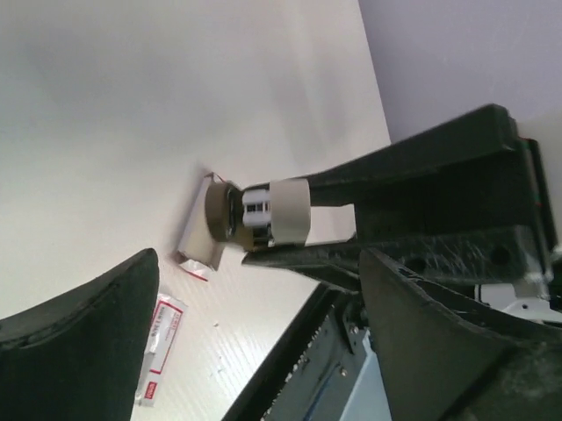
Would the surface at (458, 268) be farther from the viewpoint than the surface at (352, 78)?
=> No
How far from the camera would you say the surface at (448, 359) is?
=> About 0.081 metres
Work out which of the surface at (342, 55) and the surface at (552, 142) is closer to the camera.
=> The surface at (552, 142)
